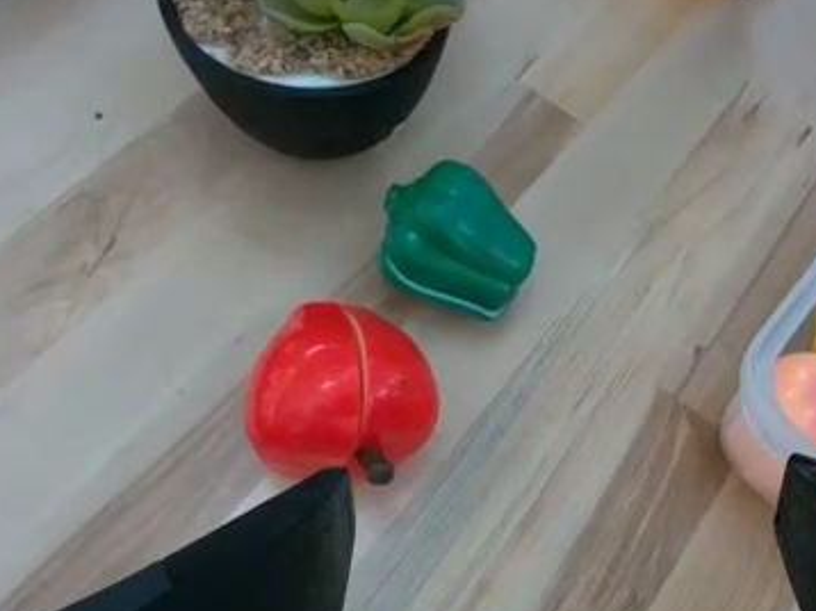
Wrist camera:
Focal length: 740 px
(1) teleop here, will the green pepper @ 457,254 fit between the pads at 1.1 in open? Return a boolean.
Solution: false
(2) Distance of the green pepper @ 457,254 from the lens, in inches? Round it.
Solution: 10 in
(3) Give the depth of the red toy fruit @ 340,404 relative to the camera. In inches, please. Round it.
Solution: 8 in
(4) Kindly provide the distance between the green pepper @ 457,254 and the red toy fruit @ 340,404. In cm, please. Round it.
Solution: 7 cm
